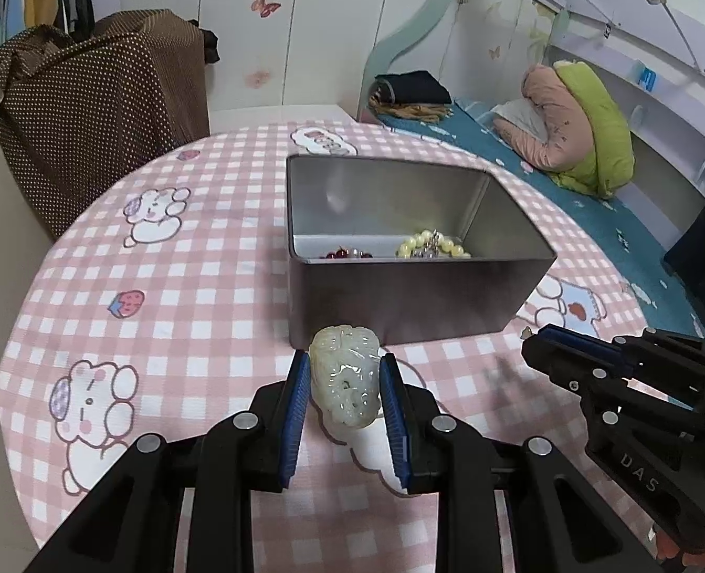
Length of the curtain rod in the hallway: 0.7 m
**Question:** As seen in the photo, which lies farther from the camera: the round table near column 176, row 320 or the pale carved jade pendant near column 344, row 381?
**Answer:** the round table

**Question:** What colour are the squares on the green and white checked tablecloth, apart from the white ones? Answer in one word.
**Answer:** Pink

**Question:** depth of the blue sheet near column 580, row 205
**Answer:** 104.8 centimetres

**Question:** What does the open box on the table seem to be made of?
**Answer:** Grey metal

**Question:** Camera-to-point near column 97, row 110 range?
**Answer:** 44.3 centimetres

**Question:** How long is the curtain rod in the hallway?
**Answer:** The curtain rod in the hallway is 0.7 m long.

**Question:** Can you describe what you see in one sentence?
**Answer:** My gripper is holding a pale carved piece in front of an open grey container with beads inside, on a round table with a checked cloth, and there is a bed behind it.

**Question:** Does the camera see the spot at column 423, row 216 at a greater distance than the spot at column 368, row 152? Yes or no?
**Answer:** no

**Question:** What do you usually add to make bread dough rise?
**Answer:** Yeast

